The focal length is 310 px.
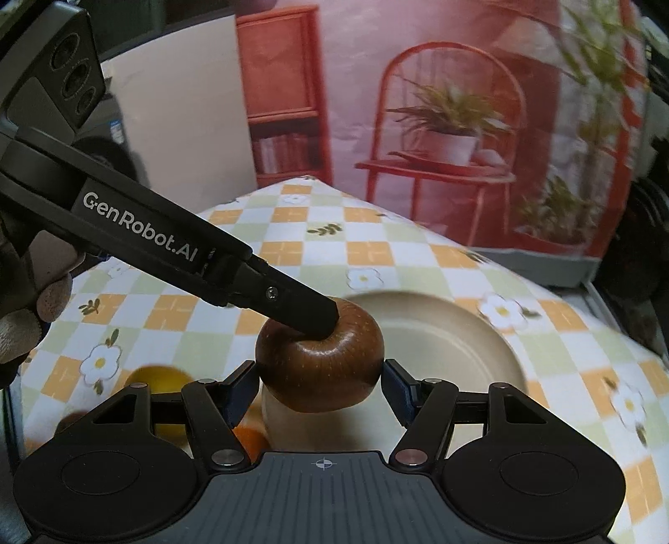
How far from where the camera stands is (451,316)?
258 mm

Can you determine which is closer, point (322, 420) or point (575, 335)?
point (322, 420)

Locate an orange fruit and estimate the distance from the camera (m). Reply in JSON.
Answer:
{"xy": [251, 440], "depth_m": 0.178}

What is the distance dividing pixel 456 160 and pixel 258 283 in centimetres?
80.6

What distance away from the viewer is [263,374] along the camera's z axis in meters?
0.129

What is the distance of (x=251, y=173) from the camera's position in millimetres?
1092

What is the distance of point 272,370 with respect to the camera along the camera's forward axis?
4.89 inches

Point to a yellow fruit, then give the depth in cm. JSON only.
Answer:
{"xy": [161, 379], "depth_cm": 18.9}

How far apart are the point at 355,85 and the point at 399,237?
47.4 centimetres

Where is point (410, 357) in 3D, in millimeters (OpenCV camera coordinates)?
(74, 53, 245)

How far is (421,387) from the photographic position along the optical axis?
0.099 m

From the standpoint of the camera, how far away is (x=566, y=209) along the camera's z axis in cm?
73.3

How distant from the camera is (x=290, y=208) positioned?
0.487m

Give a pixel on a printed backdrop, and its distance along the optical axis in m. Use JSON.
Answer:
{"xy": [439, 105], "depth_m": 0.630}

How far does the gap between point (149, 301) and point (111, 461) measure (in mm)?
325

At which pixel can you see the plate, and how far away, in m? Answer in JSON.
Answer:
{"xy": [456, 347], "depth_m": 0.246}

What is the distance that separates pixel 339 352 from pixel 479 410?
0.191ft

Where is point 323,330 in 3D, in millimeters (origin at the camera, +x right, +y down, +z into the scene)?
(1, 14, 119)

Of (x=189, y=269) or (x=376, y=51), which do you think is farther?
(x=376, y=51)

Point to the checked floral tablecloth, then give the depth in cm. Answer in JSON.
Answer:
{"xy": [376, 255], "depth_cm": 37.2}

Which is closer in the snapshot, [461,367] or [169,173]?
[461,367]

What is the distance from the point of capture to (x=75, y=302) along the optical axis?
33.7 centimetres
